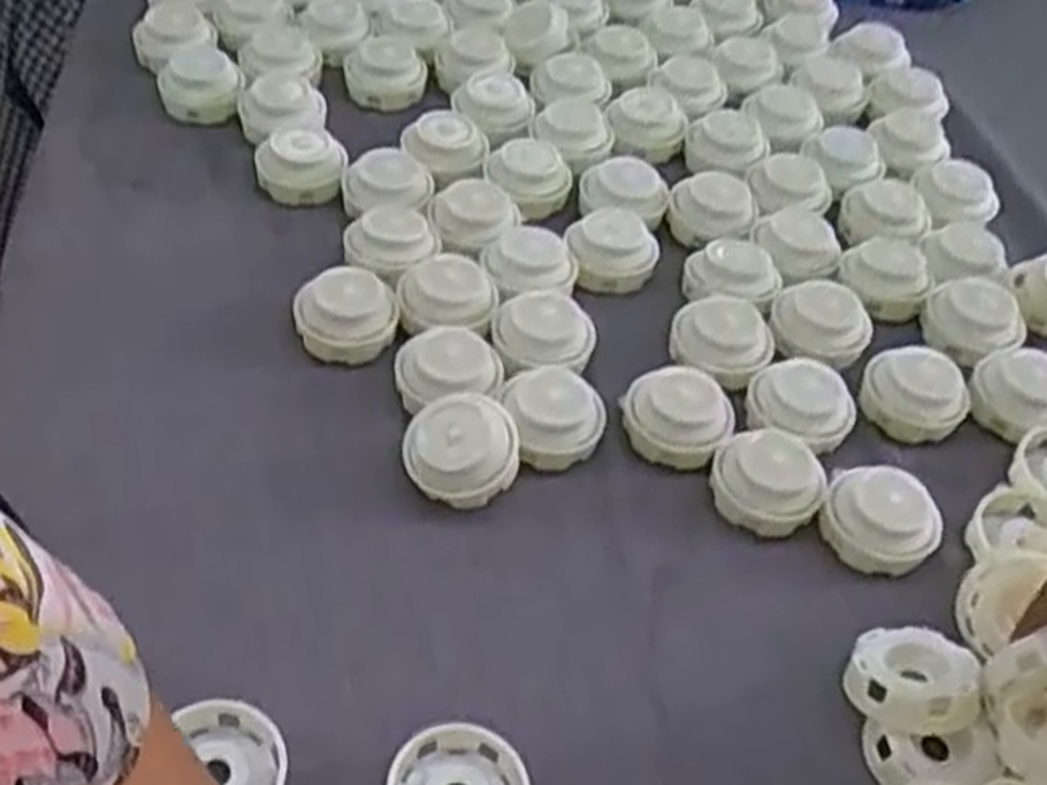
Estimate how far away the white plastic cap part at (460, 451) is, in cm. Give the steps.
Edges: (401, 451), (519, 451)
Physical span: about 7.0 cm
Apparent span = 519 - 401 = 118 px
Focal length: about 1160 px
Depth = focal length * physical span / apparent span = 1160 * 7.0 / 118 = 68.8 cm
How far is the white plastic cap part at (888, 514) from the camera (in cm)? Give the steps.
Edges: (818, 520), (943, 520)
Physical span: about 7.5 cm
Apparent span = 943 - 818 = 125 px
Depth = focal length * physical span / apparent span = 1160 * 7.5 / 125 = 69.6 cm
